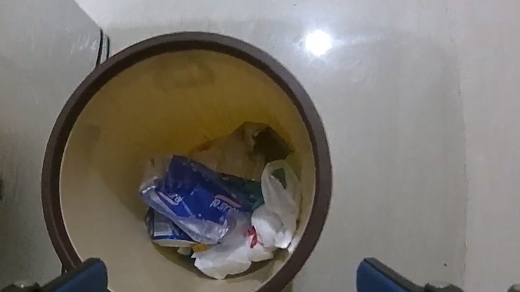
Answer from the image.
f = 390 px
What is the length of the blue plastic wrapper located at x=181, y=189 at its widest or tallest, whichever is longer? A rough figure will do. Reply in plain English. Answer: Probably 13 centimeters.
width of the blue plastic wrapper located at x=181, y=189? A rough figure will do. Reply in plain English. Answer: The blue plastic wrapper located at x=181, y=189: about 8 centimeters.
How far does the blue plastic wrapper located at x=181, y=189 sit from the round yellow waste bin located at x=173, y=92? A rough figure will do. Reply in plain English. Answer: 12 centimeters or so.
